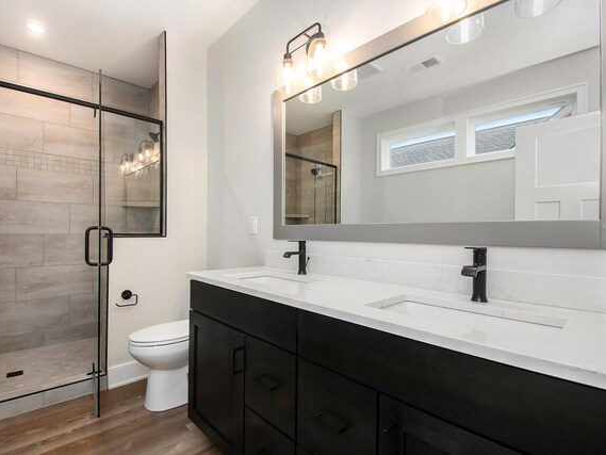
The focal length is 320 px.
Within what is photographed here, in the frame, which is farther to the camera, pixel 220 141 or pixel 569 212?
pixel 220 141

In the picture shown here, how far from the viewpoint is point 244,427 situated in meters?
1.27

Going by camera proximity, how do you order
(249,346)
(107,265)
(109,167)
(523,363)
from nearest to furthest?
(523,363) < (249,346) < (107,265) < (109,167)

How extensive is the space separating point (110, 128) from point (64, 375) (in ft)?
5.92

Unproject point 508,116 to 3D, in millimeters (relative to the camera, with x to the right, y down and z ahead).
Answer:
(704, -381, 1122)

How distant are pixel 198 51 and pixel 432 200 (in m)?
2.40

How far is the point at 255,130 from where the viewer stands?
2196mm

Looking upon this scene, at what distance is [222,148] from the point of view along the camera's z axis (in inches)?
98.5

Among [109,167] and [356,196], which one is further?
[109,167]

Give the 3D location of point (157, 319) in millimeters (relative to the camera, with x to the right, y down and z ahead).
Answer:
(-1143, 714, 2406)

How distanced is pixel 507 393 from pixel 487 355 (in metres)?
0.07

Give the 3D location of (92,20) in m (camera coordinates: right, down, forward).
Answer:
(-1.58, -1.54, 2.28)

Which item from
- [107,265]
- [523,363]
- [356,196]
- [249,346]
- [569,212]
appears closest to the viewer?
[523,363]

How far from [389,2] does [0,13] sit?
2.69 metres

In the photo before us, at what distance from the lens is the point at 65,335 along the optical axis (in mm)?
2779

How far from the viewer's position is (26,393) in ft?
6.08

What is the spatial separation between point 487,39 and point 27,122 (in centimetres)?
334

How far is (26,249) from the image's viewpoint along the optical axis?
259 cm

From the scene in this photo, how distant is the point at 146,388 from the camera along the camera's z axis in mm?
2110

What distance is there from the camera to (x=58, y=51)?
2.63m

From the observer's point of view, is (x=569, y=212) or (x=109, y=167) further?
(x=109, y=167)

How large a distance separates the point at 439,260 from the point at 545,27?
836 millimetres

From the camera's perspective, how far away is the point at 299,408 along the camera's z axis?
1.03m
